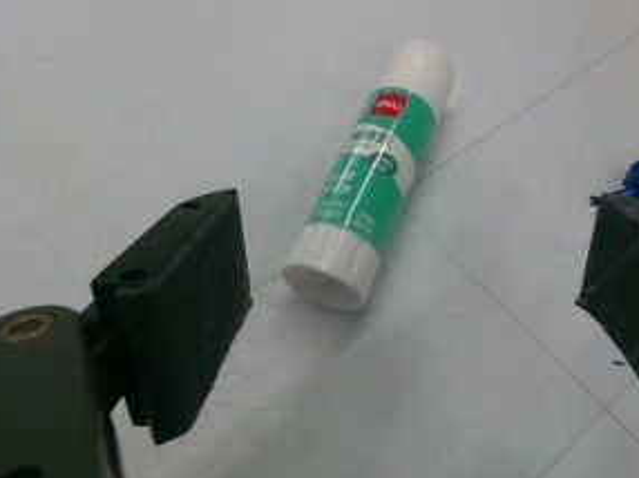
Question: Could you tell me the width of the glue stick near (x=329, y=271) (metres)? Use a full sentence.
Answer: To fit around the glue stick near (x=329, y=271), the fingers should spread 0.022 m.

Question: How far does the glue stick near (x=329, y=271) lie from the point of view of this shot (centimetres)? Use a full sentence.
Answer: Relative to the camera, the glue stick near (x=329, y=271) sits at a depth of 12.8 cm.

